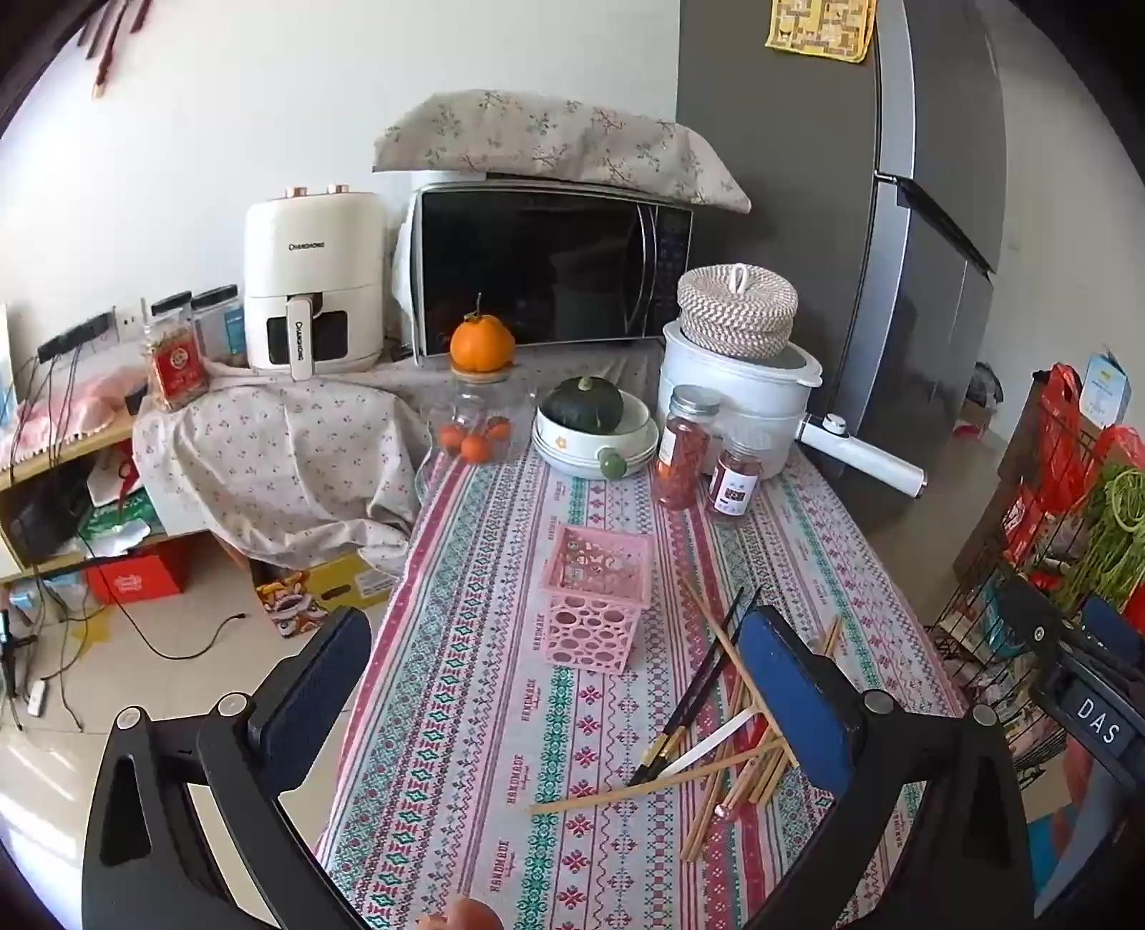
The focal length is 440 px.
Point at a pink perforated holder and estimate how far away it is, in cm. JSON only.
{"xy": [598, 573], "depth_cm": 38.2}
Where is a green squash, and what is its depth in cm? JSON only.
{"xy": [586, 405], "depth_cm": 56.2}
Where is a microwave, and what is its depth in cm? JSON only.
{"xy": [566, 262], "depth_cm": 62.0}
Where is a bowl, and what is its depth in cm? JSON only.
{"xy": [630, 437], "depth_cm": 54.7}
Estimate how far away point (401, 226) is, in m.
0.55
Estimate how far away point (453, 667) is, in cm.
34.8
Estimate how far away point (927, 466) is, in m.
1.04
